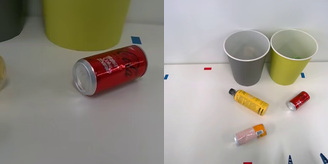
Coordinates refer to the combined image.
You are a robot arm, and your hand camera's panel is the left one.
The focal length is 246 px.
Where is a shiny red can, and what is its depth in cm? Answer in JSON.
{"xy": [110, 68], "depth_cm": 33.2}
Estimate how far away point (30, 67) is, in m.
0.41
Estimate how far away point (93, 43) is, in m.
0.46
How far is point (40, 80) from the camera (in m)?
0.38
